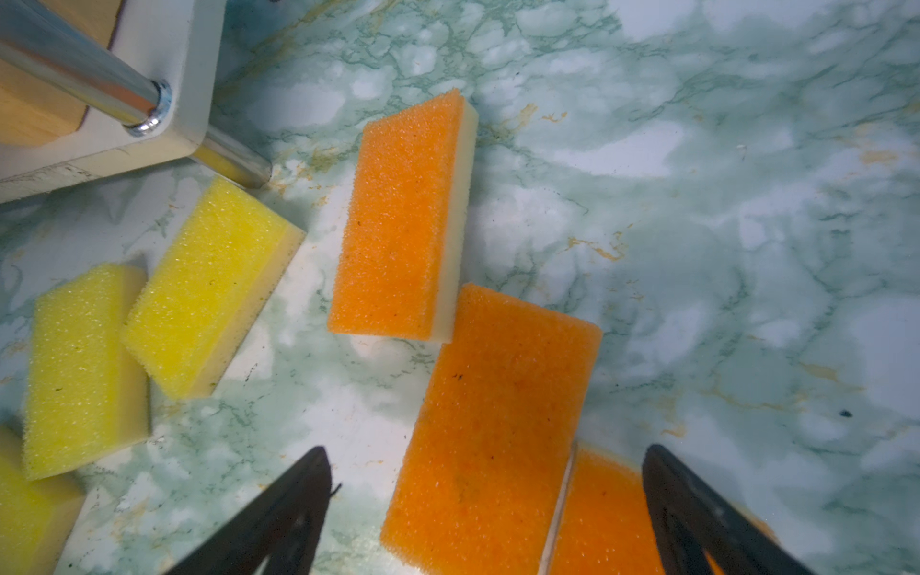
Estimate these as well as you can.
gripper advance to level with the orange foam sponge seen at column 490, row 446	3.1 cm
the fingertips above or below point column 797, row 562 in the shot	above
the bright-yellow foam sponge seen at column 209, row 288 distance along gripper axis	10.9 cm
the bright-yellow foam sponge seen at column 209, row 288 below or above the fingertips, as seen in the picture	above
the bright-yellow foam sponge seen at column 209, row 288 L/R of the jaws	left
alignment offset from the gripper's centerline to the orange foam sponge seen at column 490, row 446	0.4 cm right / 3.4 cm down
